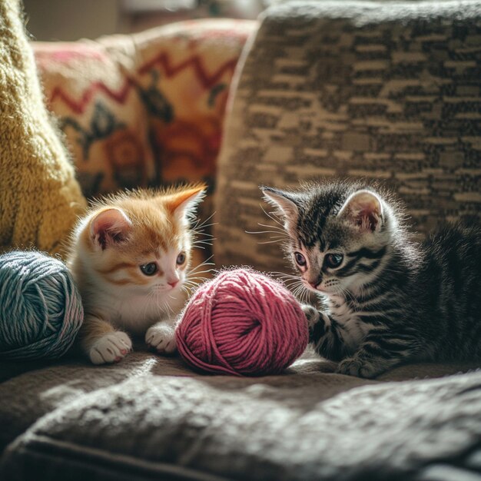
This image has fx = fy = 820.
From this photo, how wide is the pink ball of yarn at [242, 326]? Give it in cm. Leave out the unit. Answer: 8.7
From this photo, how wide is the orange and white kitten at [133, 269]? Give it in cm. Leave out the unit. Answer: 9.1
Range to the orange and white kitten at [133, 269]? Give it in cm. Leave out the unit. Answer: 60.8
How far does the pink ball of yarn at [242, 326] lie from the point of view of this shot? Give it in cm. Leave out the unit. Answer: 54.9
